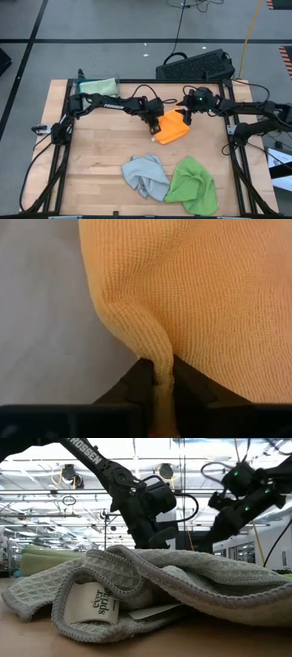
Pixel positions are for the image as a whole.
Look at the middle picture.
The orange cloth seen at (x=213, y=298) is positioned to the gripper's right.
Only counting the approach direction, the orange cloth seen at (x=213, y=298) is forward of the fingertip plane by 17 millimetres.
